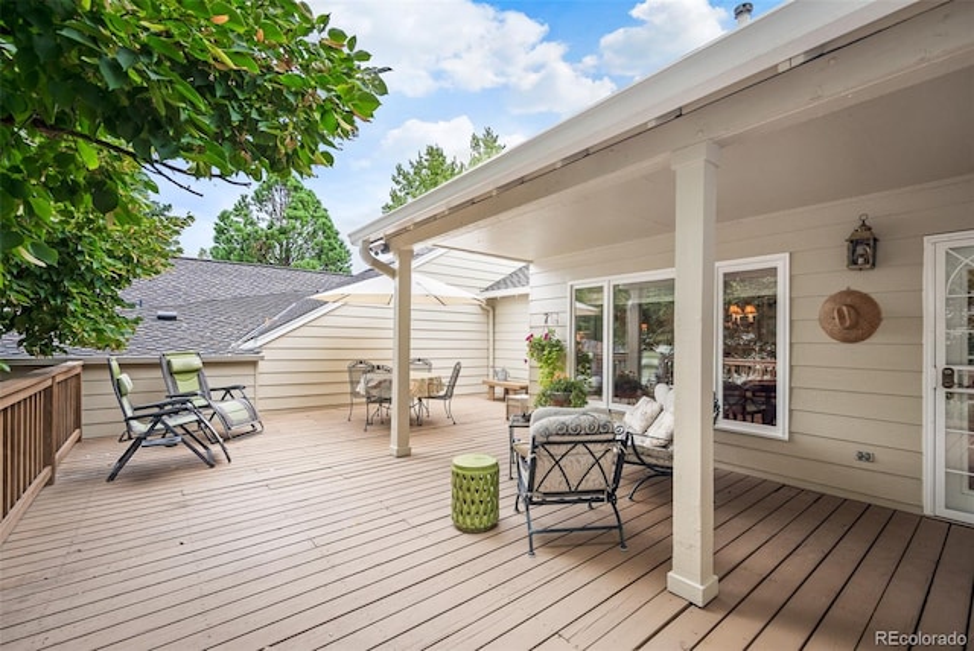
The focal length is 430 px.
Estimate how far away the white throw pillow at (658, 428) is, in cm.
380.7
